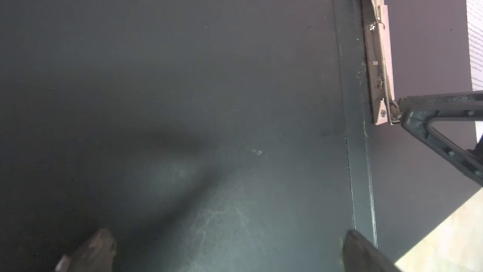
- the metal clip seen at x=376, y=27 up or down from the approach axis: up
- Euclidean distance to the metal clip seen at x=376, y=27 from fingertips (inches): 7
